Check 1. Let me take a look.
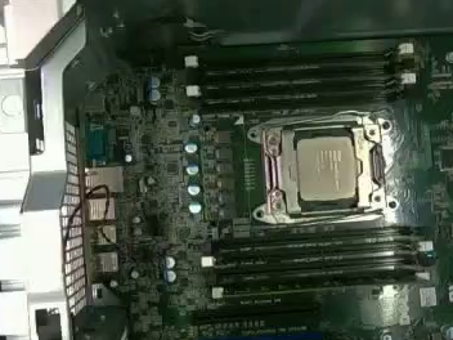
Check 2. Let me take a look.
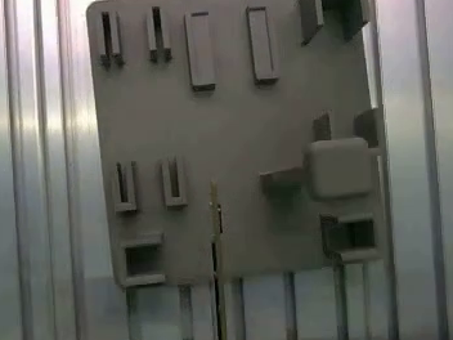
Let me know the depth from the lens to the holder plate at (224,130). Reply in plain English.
I'd estimate 37.9 centimetres.
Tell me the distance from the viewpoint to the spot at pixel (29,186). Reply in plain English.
Its depth is about 37.1 centimetres.
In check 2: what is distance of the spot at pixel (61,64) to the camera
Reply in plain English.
The depth is 37.9 centimetres.
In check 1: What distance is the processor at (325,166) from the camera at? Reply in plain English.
Depth: 35.5 centimetres.
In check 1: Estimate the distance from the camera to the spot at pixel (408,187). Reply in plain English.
It's about 36.6 centimetres away.
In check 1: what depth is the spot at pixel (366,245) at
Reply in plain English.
Roughly 36.0 centimetres.
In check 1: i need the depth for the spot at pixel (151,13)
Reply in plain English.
It's about 28.9 centimetres away.
